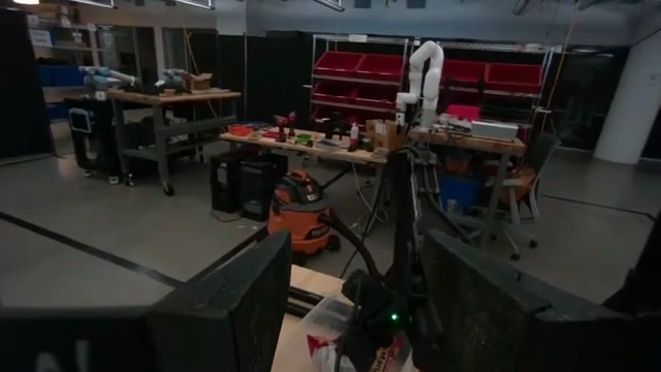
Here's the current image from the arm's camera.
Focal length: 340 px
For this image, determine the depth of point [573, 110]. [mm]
Roughly 5055 mm.
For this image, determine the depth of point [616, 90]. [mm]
Roughly 4835 mm.
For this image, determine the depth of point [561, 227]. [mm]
Roughly 3474 mm.
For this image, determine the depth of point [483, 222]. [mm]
Roughly 2741 mm.
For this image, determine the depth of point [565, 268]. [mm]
Roughly 2724 mm.
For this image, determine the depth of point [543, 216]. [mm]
Roughly 3712 mm.
